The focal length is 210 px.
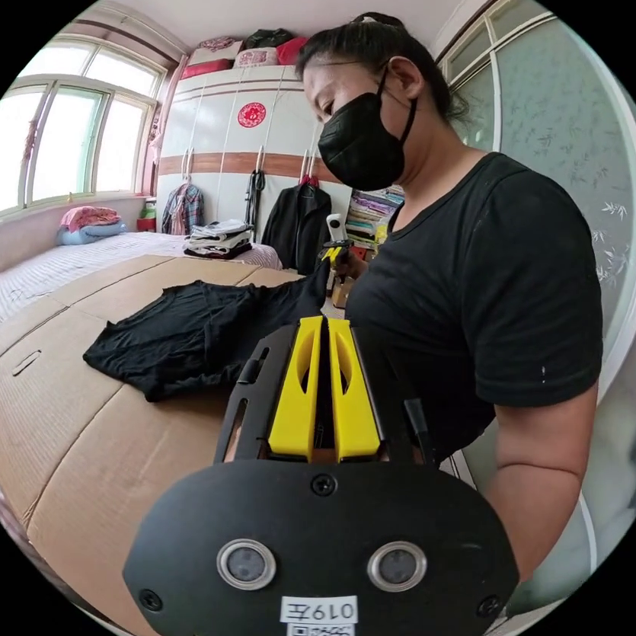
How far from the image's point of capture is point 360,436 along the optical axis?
6.5 cm

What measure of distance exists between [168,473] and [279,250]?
2253 millimetres

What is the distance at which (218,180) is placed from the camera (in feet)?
6.83

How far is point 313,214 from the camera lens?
2.09 metres

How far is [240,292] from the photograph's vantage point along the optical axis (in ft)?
2.22

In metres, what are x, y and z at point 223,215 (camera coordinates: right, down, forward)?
(-1.140, -1.234, 2.275)

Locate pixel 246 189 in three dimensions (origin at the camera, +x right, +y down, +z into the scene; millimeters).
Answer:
(-821, -1480, 2128)

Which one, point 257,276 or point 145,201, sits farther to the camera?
point 145,201

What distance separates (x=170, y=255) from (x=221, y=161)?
1.71 m

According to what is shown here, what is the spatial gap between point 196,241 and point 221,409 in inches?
45.60

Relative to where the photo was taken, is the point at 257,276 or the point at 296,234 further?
the point at 296,234

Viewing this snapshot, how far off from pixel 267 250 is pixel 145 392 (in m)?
1.50

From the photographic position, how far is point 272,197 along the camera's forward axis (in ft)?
7.09

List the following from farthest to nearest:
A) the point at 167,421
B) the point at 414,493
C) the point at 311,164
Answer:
the point at 311,164 > the point at 167,421 > the point at 414,493

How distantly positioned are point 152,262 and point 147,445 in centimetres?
106.9

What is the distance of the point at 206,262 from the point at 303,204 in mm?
1463

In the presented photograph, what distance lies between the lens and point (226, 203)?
221.0 centimetres

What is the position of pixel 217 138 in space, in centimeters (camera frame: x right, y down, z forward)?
(-119.6, -214.4, 184.4)

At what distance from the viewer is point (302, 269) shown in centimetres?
227.4

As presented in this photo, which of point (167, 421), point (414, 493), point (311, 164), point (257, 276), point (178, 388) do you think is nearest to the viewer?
point (414, 493)

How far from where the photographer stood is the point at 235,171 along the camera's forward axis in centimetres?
203.8

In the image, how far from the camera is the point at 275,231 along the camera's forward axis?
2.20 meters
